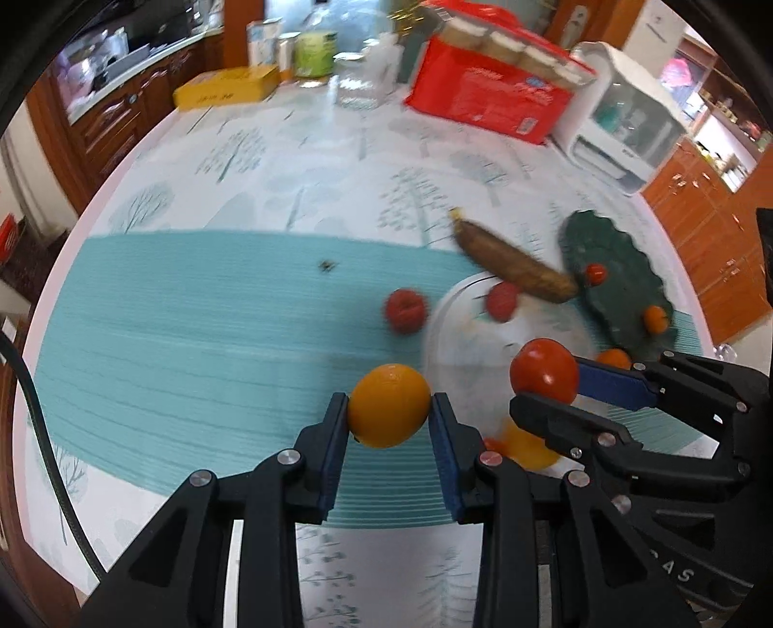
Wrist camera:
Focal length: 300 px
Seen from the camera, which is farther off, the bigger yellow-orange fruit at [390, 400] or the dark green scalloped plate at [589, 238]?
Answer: dark green scalloped plate
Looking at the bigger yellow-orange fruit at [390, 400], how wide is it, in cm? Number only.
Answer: 3.5
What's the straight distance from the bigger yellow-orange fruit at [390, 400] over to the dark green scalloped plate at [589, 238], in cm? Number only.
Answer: 37.3
